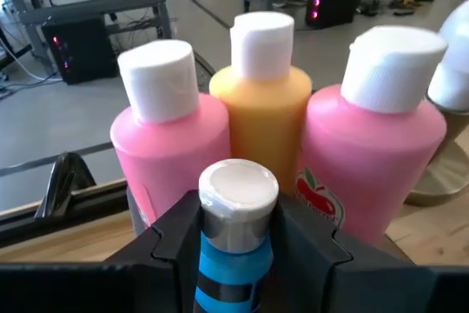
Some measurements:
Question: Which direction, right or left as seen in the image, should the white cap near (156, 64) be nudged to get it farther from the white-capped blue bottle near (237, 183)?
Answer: left

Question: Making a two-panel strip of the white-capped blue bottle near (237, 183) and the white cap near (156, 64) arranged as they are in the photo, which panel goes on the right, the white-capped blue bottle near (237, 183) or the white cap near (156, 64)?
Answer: the white-capped blue bottle

